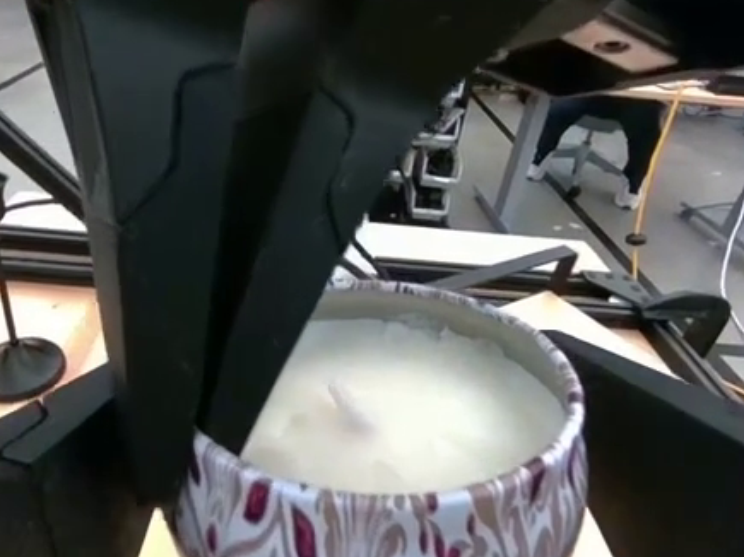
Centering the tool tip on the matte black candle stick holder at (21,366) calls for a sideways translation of 235 mm left.
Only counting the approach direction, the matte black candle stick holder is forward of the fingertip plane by 282 mm.
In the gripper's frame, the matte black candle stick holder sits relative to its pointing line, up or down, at 177 mm down.
